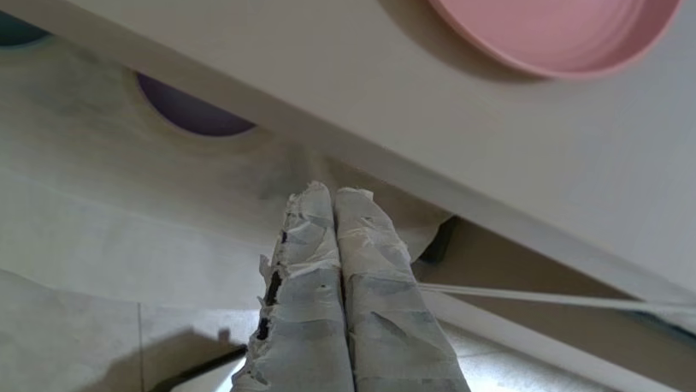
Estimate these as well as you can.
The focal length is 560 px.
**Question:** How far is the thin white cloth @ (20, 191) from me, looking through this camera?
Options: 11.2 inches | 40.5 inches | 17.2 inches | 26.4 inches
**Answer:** 26.4 inches

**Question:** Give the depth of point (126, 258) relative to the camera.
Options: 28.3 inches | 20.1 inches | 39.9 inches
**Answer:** 28.3 inches

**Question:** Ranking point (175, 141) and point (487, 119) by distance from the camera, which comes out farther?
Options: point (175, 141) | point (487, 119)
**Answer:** point (175, 141)

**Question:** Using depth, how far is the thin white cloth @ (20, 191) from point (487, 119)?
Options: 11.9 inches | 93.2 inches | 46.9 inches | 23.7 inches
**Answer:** 23.7 inches

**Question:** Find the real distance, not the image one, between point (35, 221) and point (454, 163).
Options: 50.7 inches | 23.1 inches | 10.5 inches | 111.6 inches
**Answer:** 23.1 inches

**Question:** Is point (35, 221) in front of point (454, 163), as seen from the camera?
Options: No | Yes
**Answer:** No

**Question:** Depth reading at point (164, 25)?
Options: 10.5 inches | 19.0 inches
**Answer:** 10.5 inches

